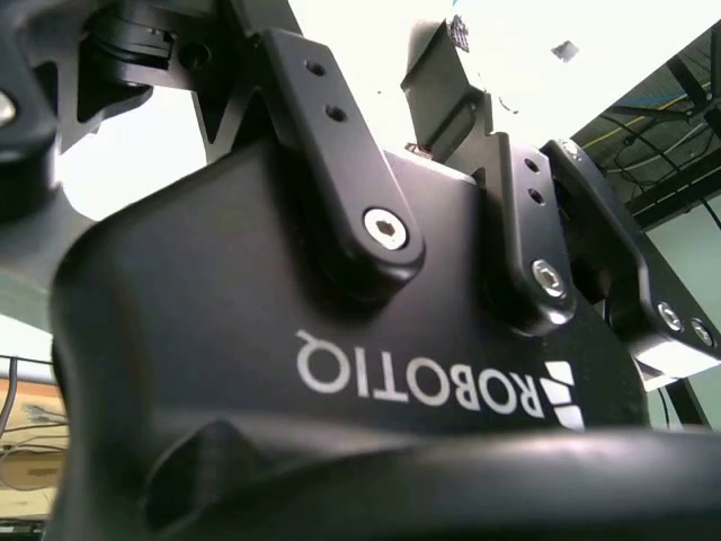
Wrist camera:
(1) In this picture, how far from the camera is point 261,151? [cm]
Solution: 8.4 centimeters.
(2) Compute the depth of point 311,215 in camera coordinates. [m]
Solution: 0.077 meters.
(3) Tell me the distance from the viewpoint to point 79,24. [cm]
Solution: 9.6 centimeters.
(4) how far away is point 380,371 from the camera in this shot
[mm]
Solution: 69 millimeters.
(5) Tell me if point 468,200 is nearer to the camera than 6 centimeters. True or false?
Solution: False.
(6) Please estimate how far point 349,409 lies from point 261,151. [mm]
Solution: 50 millimeters.
